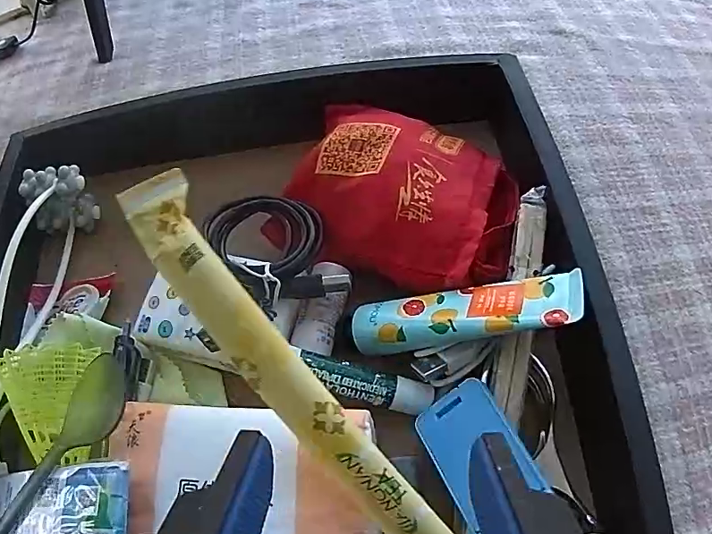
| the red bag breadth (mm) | 113 |
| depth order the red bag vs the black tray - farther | black tray |
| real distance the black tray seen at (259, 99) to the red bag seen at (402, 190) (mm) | 114 |
